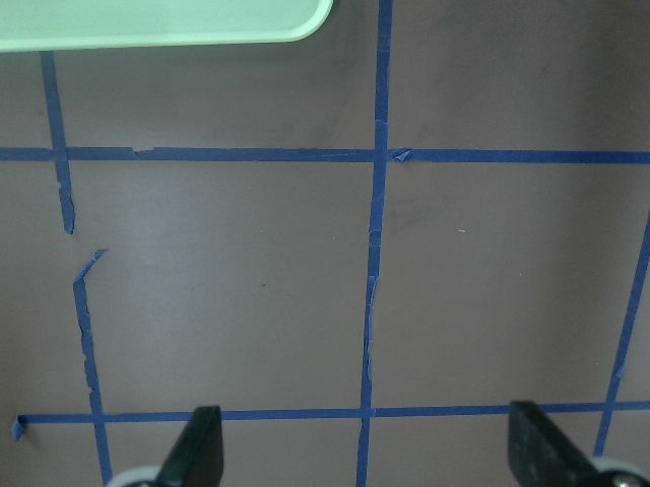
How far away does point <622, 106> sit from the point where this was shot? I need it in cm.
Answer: 36.9 cm.
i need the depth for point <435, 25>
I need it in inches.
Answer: 13.5 in.
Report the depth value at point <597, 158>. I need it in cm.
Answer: 38.0 cm.
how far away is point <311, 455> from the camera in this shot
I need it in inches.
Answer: 17.8 in.
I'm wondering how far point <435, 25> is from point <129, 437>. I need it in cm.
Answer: 43.7 cm.
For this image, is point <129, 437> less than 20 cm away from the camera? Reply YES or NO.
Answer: NO.
